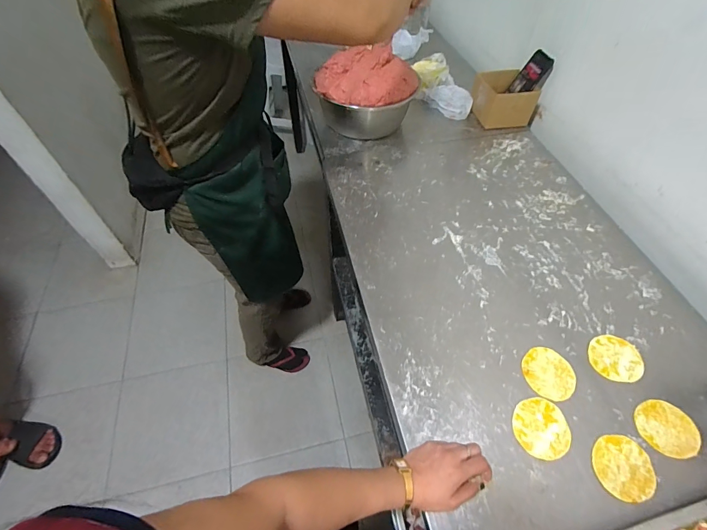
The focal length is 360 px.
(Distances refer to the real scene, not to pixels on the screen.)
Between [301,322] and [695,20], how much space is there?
53.98 inches

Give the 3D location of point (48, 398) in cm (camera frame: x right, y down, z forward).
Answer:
(-113.9, 50.0, 132.7)

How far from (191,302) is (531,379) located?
1380mm

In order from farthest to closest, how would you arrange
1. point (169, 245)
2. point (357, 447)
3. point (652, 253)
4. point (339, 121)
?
point (169, 245) > point (357, 447) > point (339, 121) > point (652, 253)

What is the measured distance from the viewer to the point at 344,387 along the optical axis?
1.34 meters

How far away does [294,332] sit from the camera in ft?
4.86

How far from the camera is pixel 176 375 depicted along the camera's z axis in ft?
4.63

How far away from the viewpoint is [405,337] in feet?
2.06

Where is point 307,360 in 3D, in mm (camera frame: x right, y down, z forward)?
(-182, 383, 1422)

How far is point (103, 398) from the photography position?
136.6 cm

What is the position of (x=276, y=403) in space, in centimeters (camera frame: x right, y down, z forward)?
(-28.7, 51.8, 133.2)

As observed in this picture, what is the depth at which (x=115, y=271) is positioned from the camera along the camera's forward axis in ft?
5.42

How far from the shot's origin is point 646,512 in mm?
470

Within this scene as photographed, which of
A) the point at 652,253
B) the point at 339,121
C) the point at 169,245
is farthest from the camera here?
the point at 169,245

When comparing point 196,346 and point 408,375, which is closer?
point 408,375

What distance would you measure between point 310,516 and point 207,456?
1.06m

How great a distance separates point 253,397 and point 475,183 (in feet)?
3.53

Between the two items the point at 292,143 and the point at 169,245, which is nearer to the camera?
the point at 169,245

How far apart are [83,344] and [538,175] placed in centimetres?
187.6

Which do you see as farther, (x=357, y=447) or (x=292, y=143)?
(x=292, y=143)

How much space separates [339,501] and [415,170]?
0.73 m

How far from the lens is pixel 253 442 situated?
1.23m

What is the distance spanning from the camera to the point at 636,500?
1.582 feet
